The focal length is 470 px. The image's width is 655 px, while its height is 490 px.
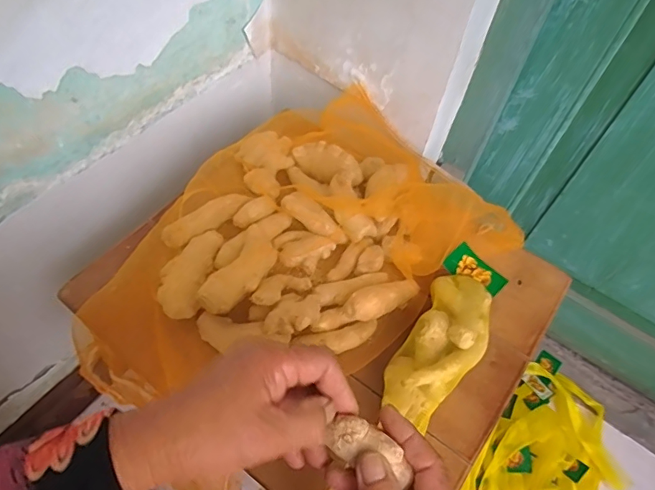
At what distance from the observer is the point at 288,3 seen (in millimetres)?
594

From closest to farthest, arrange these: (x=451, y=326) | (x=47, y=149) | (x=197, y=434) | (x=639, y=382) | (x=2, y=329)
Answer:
1. (x=197, y=434)
2. (x=451, y=326)
3. (x=47, y=149)
4. (x=2, y=329)
5. (x=639, y=382)

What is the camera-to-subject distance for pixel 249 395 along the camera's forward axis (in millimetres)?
247

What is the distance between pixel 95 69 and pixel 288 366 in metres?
0.37

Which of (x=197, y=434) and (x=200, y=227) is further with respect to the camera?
(x=200, y=227)

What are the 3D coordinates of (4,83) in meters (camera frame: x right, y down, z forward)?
(-0.272, -0.137, 0.399)

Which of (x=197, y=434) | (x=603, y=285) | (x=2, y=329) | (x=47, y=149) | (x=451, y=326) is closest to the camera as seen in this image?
(x=197, y=434)

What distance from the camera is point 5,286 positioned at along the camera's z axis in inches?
20.66

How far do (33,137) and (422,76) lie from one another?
40.4 cm

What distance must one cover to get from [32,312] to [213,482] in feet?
1.14

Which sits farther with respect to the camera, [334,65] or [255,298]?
[334,65]

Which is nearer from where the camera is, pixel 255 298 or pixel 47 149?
pixel 255 298

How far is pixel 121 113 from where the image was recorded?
0.52 metres

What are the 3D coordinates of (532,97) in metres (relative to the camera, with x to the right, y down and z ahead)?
(0.262, -0.188, 0.605)

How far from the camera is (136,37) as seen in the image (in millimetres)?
478

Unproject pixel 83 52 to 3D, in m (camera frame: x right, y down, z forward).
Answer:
(-0.227, -0.180, 0.441)

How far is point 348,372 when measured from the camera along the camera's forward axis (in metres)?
0.42

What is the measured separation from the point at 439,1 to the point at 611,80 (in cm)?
23.0

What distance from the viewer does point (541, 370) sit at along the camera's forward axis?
2.713ft

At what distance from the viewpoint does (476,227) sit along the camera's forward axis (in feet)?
1.72

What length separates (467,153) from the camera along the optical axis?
68.8cm

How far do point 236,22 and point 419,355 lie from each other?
45.2 cm

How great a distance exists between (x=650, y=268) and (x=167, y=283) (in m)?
0.64
